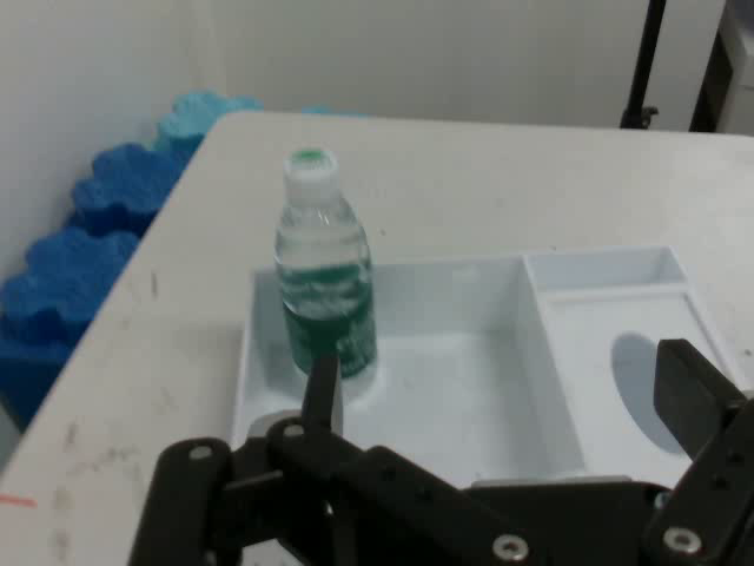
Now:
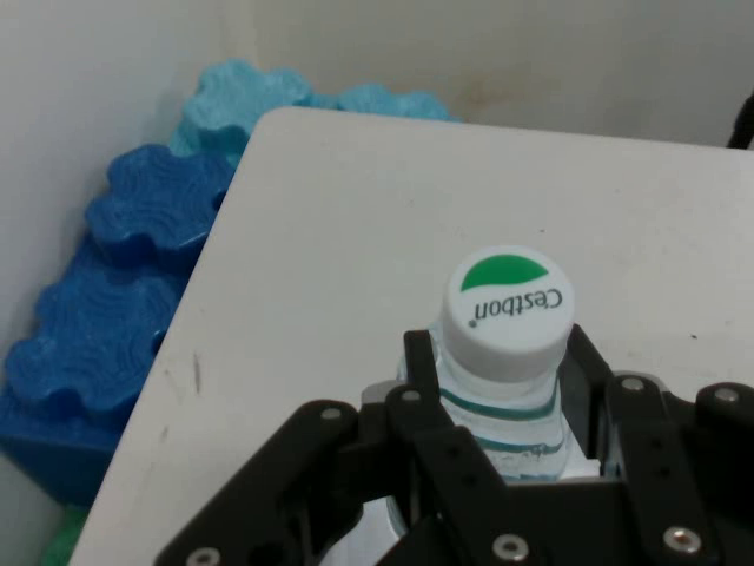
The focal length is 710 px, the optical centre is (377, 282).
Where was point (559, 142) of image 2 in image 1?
[458, 127]
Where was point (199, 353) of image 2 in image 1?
[157, 271]
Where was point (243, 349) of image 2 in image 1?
[193, 268]
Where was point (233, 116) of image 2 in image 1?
[199, 127]
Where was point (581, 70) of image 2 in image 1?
[504, 109]
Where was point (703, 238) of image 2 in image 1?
[567, 186]
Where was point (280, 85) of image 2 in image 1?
[241, 107]
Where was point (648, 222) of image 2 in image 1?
[524, 177]
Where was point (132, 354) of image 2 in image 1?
[103, 283]
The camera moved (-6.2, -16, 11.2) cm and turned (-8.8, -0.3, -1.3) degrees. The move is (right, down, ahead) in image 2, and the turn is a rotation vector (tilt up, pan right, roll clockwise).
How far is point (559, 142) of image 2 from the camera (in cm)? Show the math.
Same point in image 1: (458, 127)
Lens distortion: small
Corrected for the turn = (458, 127) rotated by (8.8, 0.3, 1.3) degrees = (471, 10)
Shift in y = 10 - 142 = -132 px
Pixels from centre = 10 - 282 = -272 px
Depth = (focal length × move down - pixels from centre × move ahead) / shift = (710 × (-16) - (-272) × 11.2) / (-132) = (-11360 - (-3046.4)) / (-132) = -8313.6 / (-132) = 63.0 cm
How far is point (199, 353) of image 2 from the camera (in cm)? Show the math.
Same point in image 1: (157, 271)
Lens distortion: small
Corrected for the turn = (157, 271) rotated by (8.8, 0.3, 1.3) degrees = (159, 156)
Shift in y = 156 - 353 = -197 px
Pixels from centre = 156 - 282 = -126 px
Depth = (focal length × move down - pixels from centre × move ahead) / shift = (710 × (-16) - (-126) × 11.2) / (-197) = (-11360 - (-1411.2)) / (-197) = -9948.8 / (-197) = 50.5 cm
